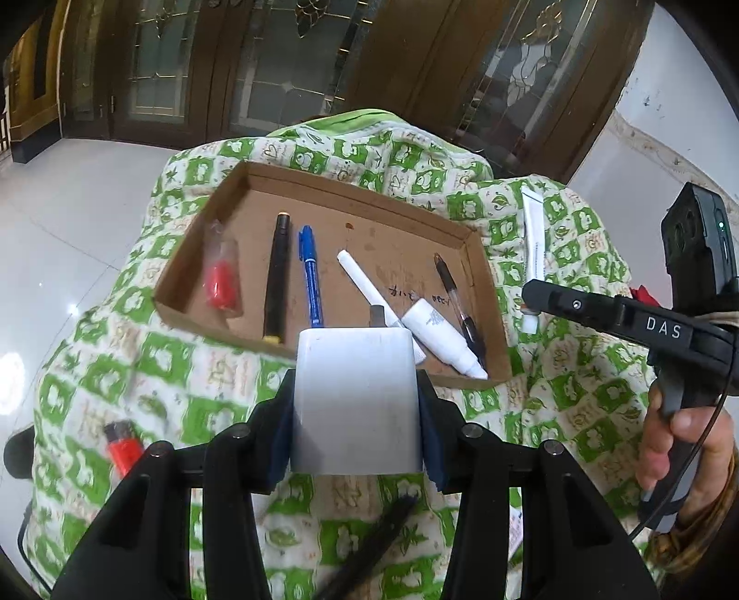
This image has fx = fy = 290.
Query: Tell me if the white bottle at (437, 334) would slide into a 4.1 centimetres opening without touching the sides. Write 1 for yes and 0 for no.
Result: 1
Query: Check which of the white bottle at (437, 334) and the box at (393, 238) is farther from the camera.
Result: the box
